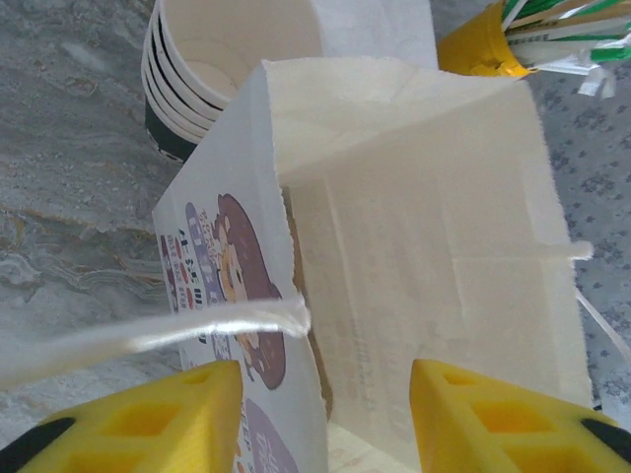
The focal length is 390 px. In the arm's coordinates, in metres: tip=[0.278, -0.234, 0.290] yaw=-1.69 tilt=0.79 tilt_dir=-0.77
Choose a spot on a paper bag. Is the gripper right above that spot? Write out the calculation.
Paper bag: at (412, 171)
Going straight down, the gripper lands at: (312, 377)
Gap right in the image ≈ 0.091 m
Gap up in the image ≈ 0.085 m
Image right, in the arm's axes = (cos(yaw), sin(yaw)) = (cos(-1.69), sin(-1.69)) = (-0.119, -0.993)
Image up, in the arm's axes = (-sin(yaw), cos(yaw)) = (0.993, -0.119)
Move = gap right × image right + gap up × image up = 0.091 × (-0.119, -0.993) + 0.085 × (0.993, -0.119) = (0.074, -0.100) m
New position = tip + move = (0.278, -0.234) + (0.074, -0.100) = (0.352, -0.334) m
Distance to move = √(0.074² + (-0.100)²) = 0.124 m
Lined up (within 0.02 m)? 0.124 ≥ 0.02, so no
